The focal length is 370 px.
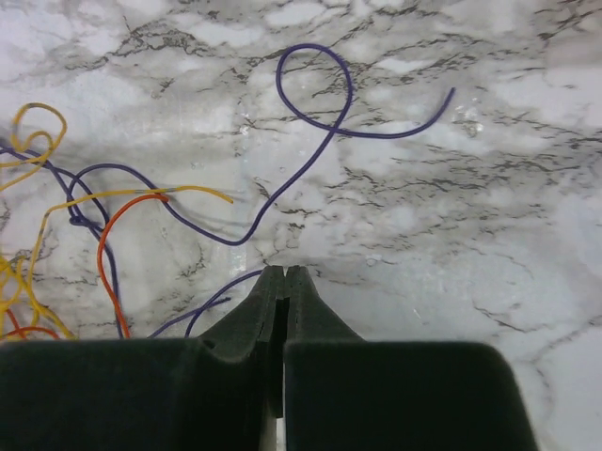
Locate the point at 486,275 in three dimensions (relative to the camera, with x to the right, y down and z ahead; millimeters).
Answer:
(81, 21, 161)

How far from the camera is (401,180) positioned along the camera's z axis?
0.158 m

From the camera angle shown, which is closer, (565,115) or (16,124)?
(565,115)

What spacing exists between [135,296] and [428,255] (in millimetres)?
142

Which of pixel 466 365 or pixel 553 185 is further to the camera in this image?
pixel 553 185

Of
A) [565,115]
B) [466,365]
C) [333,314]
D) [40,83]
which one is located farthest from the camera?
[40,83]

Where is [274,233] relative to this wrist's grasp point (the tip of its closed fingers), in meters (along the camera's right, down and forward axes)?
(-0.007, -0.017, 0.020)

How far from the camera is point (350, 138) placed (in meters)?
0.158

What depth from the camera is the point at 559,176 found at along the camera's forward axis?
151mm

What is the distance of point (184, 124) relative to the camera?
16.5 centimetres

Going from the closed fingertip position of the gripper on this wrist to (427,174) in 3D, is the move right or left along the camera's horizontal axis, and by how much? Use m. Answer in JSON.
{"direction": "right", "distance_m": 0.059}

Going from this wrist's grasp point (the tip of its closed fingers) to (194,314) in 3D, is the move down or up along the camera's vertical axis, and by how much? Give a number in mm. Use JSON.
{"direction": "down", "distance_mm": 23}

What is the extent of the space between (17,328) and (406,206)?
209 millimetres

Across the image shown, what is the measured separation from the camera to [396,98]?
0.153m

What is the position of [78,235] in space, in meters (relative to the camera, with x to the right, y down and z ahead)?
(-0.111, 0.004, 0.181)

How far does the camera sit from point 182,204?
6.75 inches

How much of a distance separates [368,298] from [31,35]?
19.4cm

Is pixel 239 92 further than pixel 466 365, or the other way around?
pixel 239 92

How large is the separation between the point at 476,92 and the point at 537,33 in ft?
0.100

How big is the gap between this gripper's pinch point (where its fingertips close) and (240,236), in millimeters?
36

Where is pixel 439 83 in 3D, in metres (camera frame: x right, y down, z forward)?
(0.056, -0.059, 0.150)

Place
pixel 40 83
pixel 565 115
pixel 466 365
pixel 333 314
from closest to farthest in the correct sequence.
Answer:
pixel 466 365
pixel 333 314
pixel 565 115
pixel 40 83

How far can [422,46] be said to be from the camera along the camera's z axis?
14.8 centimetres

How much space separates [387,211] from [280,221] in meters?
0.047

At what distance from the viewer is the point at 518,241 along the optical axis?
157mm

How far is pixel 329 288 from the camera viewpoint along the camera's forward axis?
0.560ft

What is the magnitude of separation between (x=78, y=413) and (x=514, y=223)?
0.167 metres
